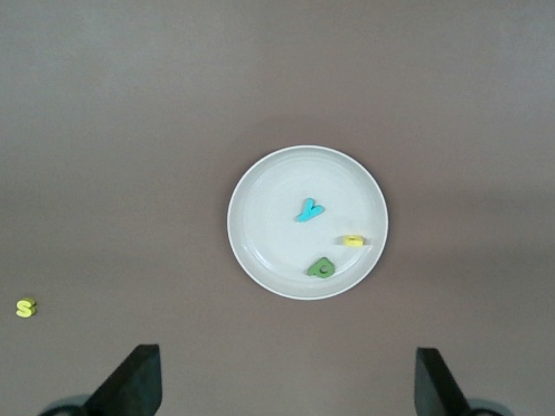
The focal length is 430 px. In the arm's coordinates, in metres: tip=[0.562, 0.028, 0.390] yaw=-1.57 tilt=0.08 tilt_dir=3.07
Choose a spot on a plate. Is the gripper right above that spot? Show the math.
Plate: at (307, 197)
Where the gripper would land: (310, 187)
Error right in the picture: about -0.005 m
Error up in the picture: about -0.013 m
Picture right, in the arm's axes = (cos(yaw), sin(yaw)) = (cos(-1.57), sin(-1.57)) = (0.001, -1.000)
Picture up, in the arm's axes = (-sin(yaw), cos(yaw)) = (1.000, 0.001)
Move = error right * picture right + error up * picture up = -0.005 * (0.001, -1.000) + (-0.013) * (1.000, 0.001) = (-0.013, 0.005) m
New position = tip + move = (0.562, 0.028) + (-0.013, 0.005) = (0.549, 0.033) m
Distance to move = sqrt((-0.013)^2 + 0.005^2) = 0.014 m
Lined up (within 0.02 m)? 0.014 < 0.02, so yes
